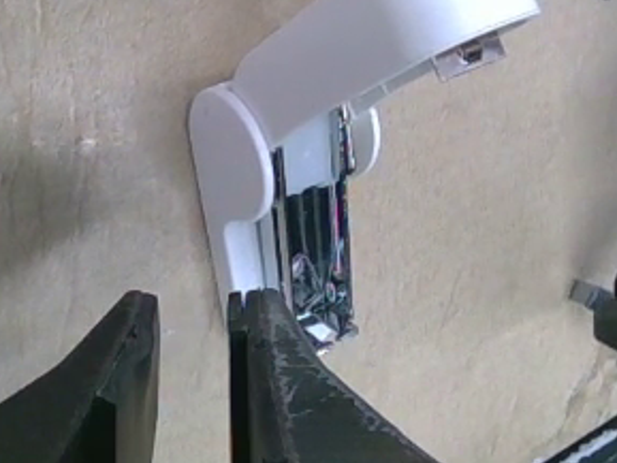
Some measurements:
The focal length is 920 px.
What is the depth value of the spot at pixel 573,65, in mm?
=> 242 mm
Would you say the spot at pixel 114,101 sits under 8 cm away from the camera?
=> no
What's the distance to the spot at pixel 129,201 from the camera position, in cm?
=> 17.4 cm
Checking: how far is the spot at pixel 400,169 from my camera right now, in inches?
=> 8.5 in
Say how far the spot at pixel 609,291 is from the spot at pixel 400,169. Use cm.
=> 10.1 cm
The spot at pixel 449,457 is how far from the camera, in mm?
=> 258 mm
